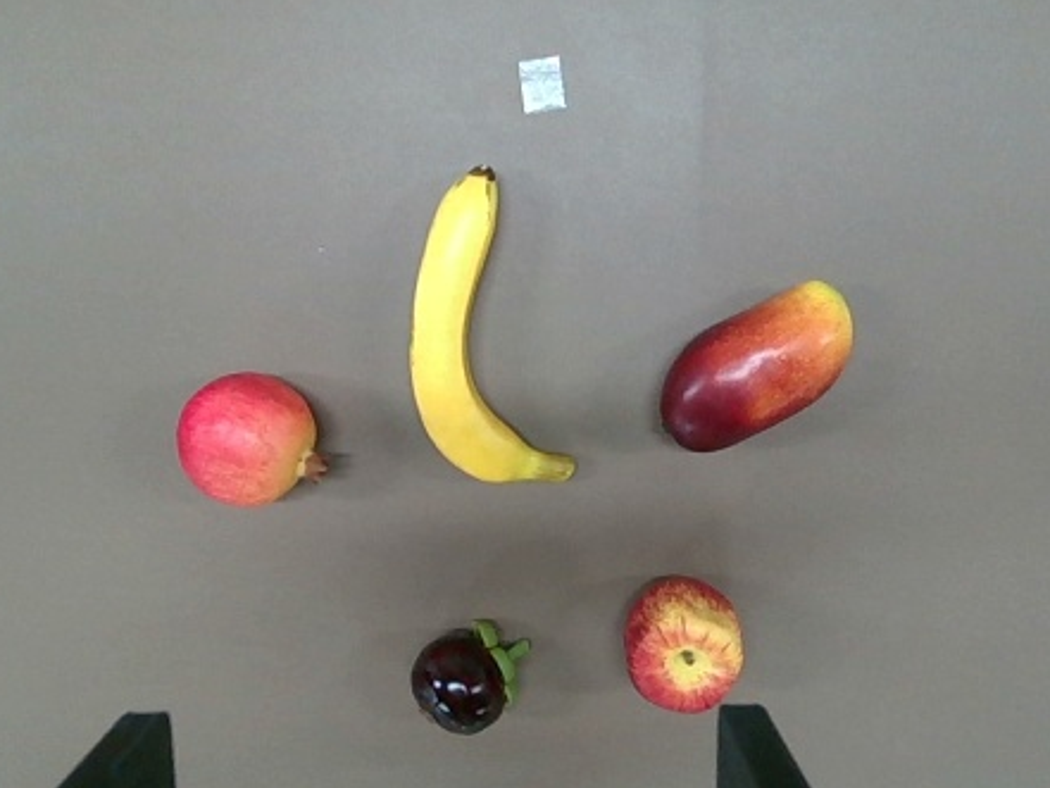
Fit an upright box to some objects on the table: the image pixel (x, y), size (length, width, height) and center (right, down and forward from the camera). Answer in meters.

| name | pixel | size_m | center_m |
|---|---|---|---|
| red apple | [244, 439] | [0.073, 0.069, 0.068] | [-0.156, 0.022, 0.541] |
| yellow banana | [458, 420] | [0.182, 0.076, 0.033] | [-0.032, -0.031, 0.543] |

